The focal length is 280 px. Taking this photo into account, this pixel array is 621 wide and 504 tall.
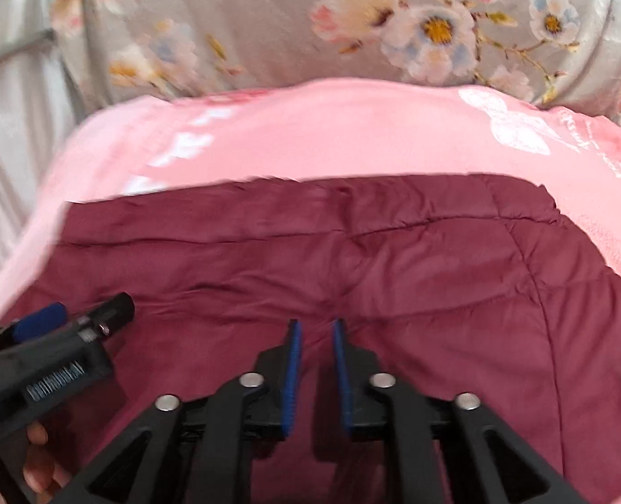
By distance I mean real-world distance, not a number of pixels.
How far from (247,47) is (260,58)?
0.043 m

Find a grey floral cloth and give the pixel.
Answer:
(407,20)

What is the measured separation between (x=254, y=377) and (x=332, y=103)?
0.490 metres

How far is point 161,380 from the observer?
0.416 feet

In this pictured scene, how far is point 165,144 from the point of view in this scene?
46.4 centimetres

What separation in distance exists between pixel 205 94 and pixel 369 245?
25.70 inches

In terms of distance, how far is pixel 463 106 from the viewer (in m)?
0.430

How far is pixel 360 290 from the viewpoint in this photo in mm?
150

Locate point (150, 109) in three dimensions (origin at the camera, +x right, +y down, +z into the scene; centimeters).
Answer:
(-39.1, -34.6, 53.2)

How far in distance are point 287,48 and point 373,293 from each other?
56.7 centimetres

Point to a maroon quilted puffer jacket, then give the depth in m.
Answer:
(361,268), 0.158 m

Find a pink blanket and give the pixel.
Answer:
(325, 128)

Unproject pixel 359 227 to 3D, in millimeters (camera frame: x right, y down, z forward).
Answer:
(32, -16, 179)

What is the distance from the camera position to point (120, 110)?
520 millimetres

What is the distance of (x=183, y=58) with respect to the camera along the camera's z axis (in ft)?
1.620

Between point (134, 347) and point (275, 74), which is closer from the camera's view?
point (134, 347)

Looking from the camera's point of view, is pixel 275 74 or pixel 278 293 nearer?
pixel 278 293

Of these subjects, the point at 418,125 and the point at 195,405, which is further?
the point at 418,125

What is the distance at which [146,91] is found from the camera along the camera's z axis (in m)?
0.562

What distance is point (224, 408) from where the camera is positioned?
6.4 centimetres
